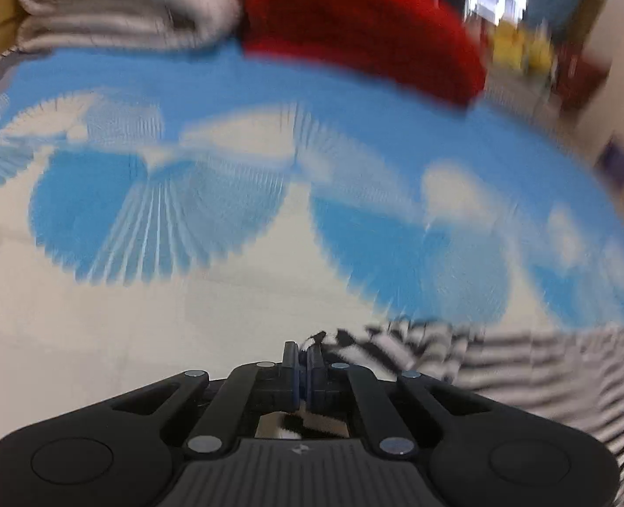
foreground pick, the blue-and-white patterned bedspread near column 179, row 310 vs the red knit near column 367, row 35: the blue-and-white patterned bedspread
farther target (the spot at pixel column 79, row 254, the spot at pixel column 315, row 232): the spot at pixel column 315, row 232
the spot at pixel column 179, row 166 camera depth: 298 millimetres
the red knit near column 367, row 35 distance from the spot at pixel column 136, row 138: 491 millimetres
